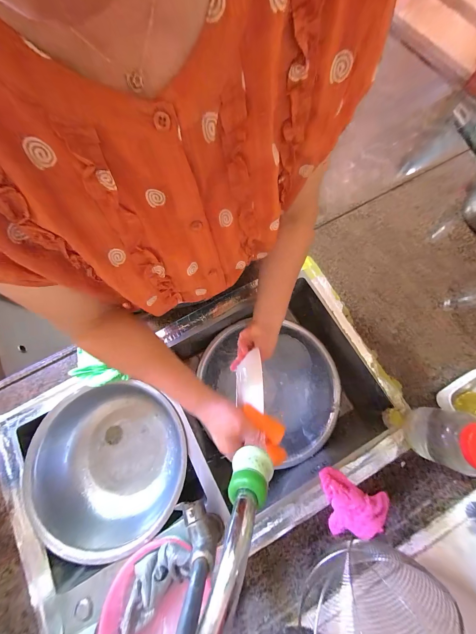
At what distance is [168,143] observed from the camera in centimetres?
17.4

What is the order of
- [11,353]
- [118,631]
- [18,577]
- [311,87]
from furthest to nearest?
[11,353]
[18,577]
[118,631]
[311,87]

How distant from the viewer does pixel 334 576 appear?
11.33 inches

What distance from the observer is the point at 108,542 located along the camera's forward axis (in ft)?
1.549

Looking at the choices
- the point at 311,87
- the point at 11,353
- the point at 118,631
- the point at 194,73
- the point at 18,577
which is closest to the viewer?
the point at 194,73

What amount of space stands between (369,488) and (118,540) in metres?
0.531

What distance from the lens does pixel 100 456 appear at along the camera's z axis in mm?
585

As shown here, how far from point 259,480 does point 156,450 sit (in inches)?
17.25

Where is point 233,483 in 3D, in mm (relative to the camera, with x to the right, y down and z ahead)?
(-5, 185, 255)

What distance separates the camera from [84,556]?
0.453 metres

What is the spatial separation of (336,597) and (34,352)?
39.78 inches

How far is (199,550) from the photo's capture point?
0.375 metres

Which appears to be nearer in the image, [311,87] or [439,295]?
[311,87]

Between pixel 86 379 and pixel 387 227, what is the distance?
2.848 feet

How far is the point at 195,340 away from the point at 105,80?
22.03 inches

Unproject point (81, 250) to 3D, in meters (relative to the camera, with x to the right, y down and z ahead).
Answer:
(-0.134, -0.057, 0.197)

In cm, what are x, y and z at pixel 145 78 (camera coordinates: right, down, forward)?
(-5.9, -15.2, 14.7)

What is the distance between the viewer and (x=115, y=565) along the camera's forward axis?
0.447m

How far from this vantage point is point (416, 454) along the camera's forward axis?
1.554ft

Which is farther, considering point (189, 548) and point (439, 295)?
point (439, 295)

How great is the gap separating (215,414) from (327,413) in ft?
1.256

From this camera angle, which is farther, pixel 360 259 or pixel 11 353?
pixel 11 353

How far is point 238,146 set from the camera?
7.50 inches
